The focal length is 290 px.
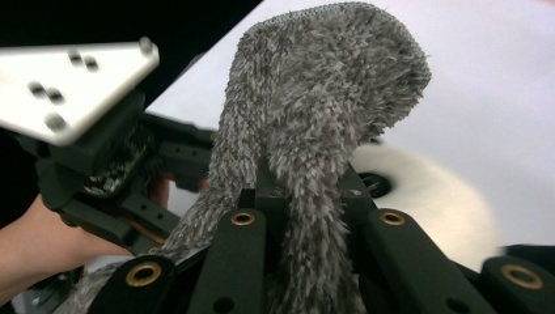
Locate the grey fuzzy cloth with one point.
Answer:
(327,85)

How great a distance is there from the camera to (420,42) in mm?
275

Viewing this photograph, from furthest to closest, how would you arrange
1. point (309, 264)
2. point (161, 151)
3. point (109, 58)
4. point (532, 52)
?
1. point (532, 52)
2. point (161, 151)
3. point (109, 58)
4. point (309, 264)

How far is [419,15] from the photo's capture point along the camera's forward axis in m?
0.290

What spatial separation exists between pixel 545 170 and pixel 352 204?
0.668 feet

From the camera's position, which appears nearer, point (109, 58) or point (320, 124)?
point (320, 124)

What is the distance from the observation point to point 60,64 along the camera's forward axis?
0.378 ft

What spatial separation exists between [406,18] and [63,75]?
12.03 inches

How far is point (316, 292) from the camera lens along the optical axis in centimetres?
7.1

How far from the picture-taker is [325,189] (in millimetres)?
79

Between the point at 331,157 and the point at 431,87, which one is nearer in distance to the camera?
the point at 331,157

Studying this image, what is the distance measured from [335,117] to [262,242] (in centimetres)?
4.6

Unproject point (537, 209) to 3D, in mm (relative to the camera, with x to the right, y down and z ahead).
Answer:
(174, 36, 189)

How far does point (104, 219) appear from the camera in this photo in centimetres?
14.0

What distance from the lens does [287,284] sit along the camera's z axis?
74 mm

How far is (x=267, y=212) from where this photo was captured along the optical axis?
7.8 centimetres

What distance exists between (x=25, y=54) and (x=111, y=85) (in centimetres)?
3.5

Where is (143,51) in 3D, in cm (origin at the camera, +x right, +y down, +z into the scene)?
(-6.1, -4.8, 13.0)
